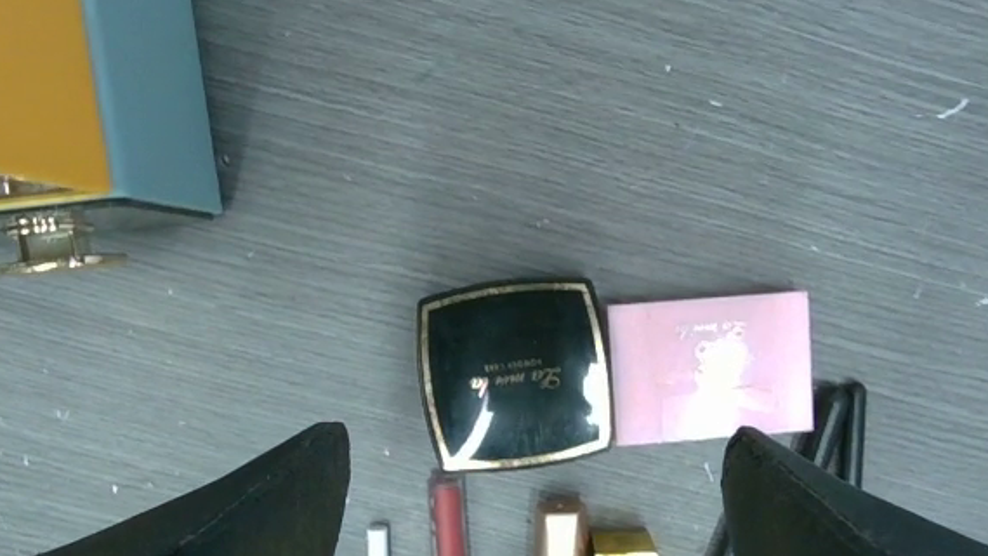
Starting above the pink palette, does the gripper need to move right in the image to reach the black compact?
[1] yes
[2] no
2

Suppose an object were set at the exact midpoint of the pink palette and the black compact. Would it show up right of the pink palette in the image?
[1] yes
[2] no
2

